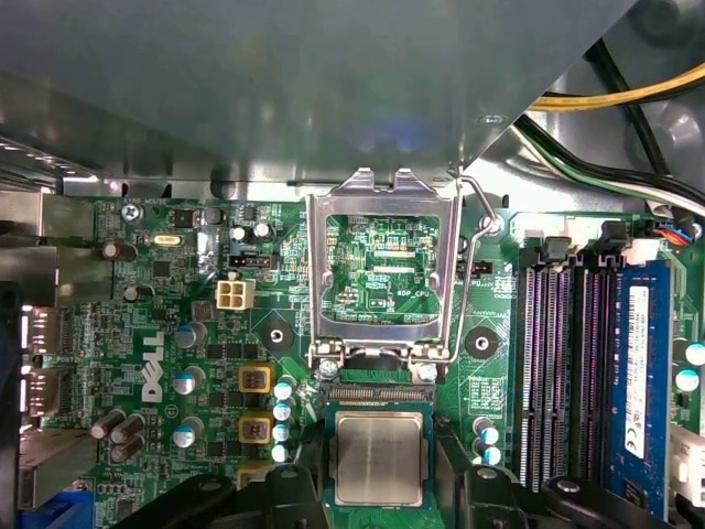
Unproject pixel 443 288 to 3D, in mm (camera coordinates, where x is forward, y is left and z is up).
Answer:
(145, -30, -6)

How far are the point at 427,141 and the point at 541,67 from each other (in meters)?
0.043

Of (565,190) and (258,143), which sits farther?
(565,190)

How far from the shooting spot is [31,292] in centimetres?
13.2

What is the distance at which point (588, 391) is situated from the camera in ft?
0.497

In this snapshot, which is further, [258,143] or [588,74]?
[588,74]

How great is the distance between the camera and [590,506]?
0.319ft

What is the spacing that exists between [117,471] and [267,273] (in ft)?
0.306

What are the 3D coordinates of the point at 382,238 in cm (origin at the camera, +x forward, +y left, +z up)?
(15.9, -1.1, 1.1)

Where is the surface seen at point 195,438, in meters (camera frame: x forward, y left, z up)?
(0.160, 0.058, -0.062)

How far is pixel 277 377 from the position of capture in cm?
16.0

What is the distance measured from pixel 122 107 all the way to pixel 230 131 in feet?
0.080

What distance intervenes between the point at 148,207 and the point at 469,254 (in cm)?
11.8

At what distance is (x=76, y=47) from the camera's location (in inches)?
2.63

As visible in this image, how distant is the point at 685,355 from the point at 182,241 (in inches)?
7.24

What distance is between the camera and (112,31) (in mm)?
62

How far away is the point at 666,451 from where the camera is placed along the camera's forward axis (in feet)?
0.411

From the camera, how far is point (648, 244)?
136mm

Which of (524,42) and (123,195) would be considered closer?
(524,42)

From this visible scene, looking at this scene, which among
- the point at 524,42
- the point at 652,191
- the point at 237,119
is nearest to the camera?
the point at 524,42

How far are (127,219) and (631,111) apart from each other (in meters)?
0.196

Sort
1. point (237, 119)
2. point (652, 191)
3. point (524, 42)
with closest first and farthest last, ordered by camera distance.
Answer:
point (524, 42) → point (237, 119) → point (652, 191)

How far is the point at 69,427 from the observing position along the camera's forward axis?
161mm
